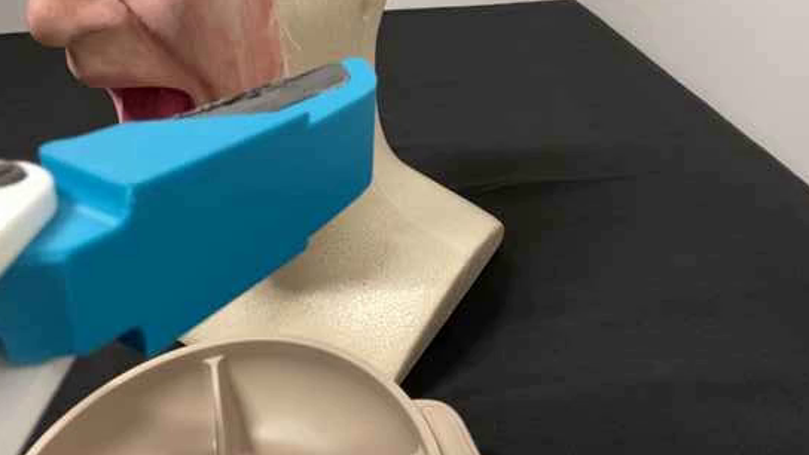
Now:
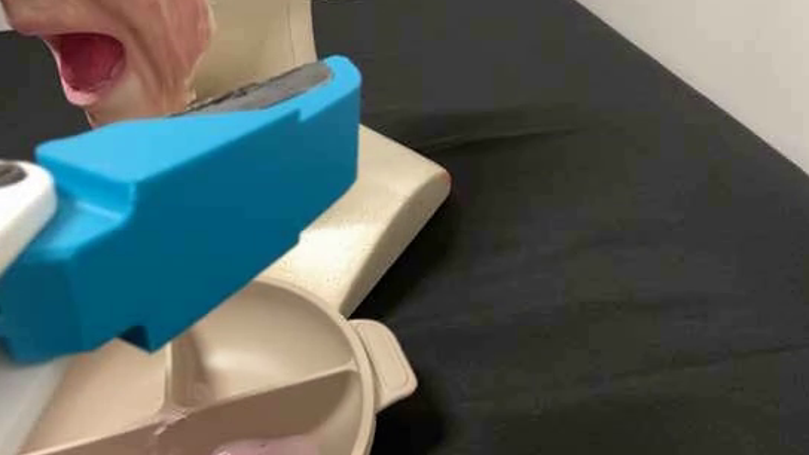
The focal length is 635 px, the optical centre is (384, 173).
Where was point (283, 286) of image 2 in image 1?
[335, 352]
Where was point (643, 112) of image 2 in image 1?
[696, 161]
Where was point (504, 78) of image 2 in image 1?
[547, 113]
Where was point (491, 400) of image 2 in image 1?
out of view
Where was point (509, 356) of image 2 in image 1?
[576, 440]
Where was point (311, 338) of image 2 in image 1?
[371, 416]
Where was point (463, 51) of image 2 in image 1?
[501, 80]
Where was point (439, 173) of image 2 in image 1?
[495, 226]
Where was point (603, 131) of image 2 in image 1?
[655, 181]
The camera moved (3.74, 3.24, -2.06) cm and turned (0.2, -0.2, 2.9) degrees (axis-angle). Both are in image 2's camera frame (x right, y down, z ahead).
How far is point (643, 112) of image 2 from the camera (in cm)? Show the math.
Match in image 1: (696, 161)
Lens distortion: small
Corrected for the turn = (696, 161) rotated by (-0.2, 0.2, -2.9) degrees = (698, 147)
Parallax in x = 698 − 643 = 55 px
Pixels from centre = 698 − 384 = 314 px
Depth = (focal length × move right − pixels from centre × move ahead) / parallax = (635 × 3.74 − 314 × (-2.06)) / 55 = (2374.9 − (-646.84)) / 55 = 3021.74 / 55 = 54.9 cm
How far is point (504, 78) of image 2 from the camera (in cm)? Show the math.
Match in image 1: (547, 113)
Lens distortion: small
Corrected for the turn = (547, 113) rotated by (-0.2, 0.2, -2.9) degrees = (546, 107)
Parallax in x = 546 − 504 = 42 px
Pixels from centre = 546 − 384 = 162 px
Depth = (focal length × move right − pixels from centre × move ahead) / parallax = (635 × 3.74 − 162 × (-2.06)) / 42 = (2374.9 − (-333.72)) / 42 = 2708.62 / 42 = 64.5 cm
